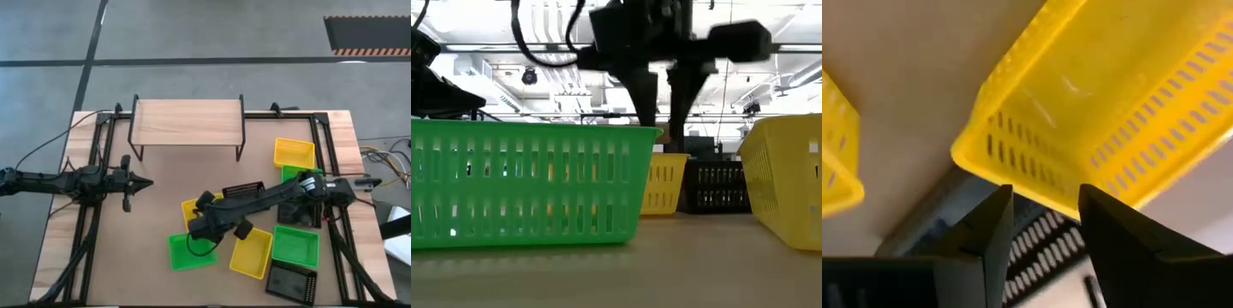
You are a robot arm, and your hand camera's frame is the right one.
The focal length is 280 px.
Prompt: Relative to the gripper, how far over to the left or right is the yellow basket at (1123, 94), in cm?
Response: right by 5 cm

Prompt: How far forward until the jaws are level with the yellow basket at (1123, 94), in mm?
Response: 87 mm

